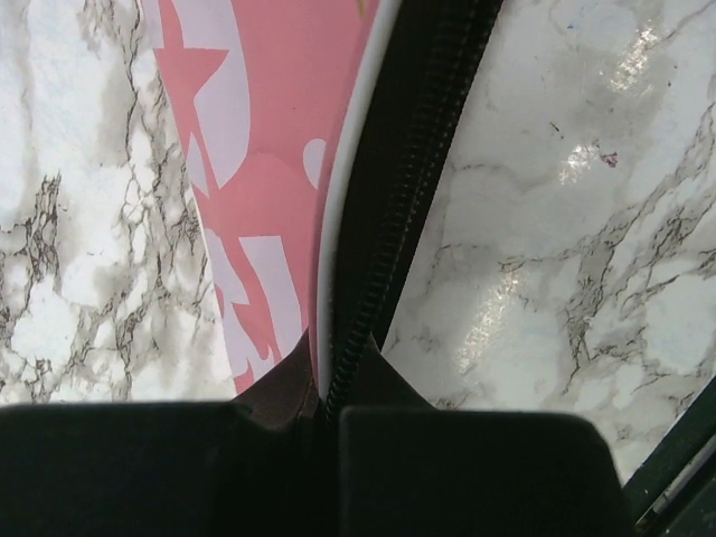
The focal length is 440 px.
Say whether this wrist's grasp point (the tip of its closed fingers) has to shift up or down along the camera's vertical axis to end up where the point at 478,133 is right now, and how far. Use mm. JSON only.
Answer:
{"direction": "up", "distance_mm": 88}

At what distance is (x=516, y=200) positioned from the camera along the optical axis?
0.730ft

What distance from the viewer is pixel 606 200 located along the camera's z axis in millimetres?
217

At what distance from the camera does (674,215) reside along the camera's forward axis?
0.702 ft

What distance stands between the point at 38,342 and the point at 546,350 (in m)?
0.316

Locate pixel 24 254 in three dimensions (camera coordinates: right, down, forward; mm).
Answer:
(-210, -12, 270)

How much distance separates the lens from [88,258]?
264mm

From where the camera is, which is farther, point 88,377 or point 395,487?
point 88,377

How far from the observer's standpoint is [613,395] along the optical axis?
0.240 meters

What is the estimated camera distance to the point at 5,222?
26.6 centimetres

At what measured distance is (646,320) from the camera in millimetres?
228

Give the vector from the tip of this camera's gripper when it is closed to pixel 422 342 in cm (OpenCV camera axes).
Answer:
(4.1, 2.0, 9.8)

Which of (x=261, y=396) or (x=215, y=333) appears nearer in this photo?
(x=261, y=396)

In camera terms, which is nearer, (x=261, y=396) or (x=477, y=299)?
(x=261, y=396)

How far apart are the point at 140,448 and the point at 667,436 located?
0.292 m

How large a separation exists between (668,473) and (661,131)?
19.0 centimetres

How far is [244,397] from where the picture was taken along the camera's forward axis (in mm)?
83

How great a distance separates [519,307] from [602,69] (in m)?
0.121

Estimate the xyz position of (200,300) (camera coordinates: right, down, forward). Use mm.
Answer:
(-95, 16, 260)

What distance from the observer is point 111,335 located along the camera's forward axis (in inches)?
10.81

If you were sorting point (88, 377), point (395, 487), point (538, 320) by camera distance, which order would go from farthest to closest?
1. point (88, 377)
2. point (538, 320)
3. point (395, 487)

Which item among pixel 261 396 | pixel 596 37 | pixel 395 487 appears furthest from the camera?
pixel 596 37

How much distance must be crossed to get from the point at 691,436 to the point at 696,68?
19.1 cm

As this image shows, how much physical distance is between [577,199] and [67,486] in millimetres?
234

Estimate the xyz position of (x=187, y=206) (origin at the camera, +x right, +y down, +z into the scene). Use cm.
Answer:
(-9.8, -3.8, 24.7)

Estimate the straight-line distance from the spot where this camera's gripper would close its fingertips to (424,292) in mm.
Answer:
101

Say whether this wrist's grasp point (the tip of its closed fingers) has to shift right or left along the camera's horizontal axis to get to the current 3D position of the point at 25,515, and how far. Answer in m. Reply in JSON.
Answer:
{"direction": "left", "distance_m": 0.016}
